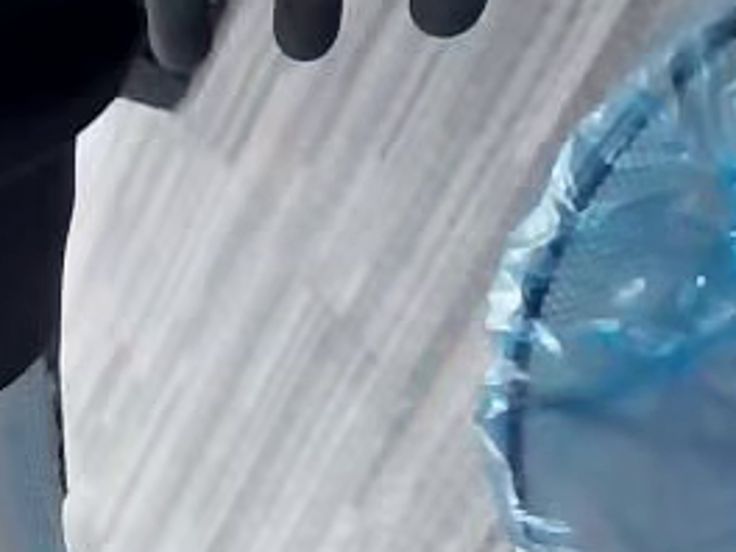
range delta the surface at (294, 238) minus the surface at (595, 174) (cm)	64
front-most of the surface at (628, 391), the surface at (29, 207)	surface at (29, 207)
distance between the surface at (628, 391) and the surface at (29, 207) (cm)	24
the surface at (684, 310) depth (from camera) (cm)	28
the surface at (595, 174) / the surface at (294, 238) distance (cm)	66
